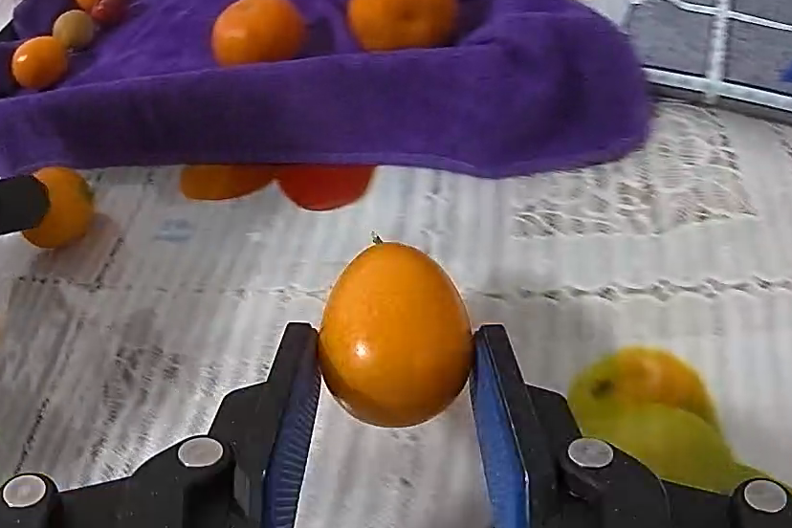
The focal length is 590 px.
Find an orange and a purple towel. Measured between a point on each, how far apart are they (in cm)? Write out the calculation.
Orange: at (396, 344), depth ≈ 10.9 cm
Purple towel: at (539, 86), depth ≈ 17.7 cm
Gap across the image ≈ 7.6 cm
Depth gap = 17.7 - 10.9 = 6.8 cm
Distance = √(gap across the image² + depth gap²) = √(7.6² + 6.8²) = 10.2 cm
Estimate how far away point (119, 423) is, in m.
0.156
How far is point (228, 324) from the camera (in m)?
0.175
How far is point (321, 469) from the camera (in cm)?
13.7
